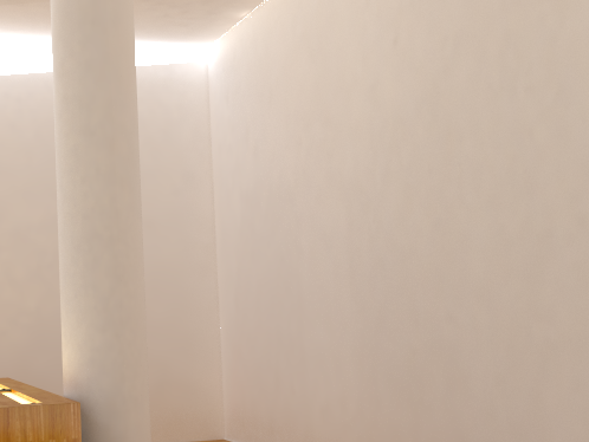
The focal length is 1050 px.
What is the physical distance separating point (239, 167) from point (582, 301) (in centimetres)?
421

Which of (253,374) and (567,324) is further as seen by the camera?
(253,374)

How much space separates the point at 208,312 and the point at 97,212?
3585 mm

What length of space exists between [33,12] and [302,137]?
7.18 ft

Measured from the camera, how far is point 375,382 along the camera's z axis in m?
5.86

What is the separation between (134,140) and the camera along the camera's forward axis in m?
5.23

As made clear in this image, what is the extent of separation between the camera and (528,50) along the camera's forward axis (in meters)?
4.47

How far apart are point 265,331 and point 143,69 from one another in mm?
2512

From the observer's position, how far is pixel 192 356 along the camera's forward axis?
844 centimetres

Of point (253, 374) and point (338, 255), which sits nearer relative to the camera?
point (338, 255)

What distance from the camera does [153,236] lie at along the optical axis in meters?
8.44

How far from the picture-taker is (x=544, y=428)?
4.40m

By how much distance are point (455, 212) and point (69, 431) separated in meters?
2.05

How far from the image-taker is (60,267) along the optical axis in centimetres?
514

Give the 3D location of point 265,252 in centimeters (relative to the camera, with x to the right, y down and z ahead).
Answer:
(-21, 22, 750)

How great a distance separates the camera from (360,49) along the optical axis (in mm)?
5981

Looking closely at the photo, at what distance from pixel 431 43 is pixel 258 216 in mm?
2709

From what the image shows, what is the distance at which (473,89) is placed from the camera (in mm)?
4867

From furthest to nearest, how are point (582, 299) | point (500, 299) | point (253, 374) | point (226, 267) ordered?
point (226, 267) → point (253, 374) → point (500, 299) → point (582, 299)

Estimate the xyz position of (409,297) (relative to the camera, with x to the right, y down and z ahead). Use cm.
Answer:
(59, 39, 547)

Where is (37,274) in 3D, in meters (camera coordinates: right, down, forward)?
(-2.01, 0.42, 8.07)

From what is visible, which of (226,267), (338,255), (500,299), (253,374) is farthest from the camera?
(226,267)

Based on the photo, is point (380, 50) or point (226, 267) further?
point (226, 267)
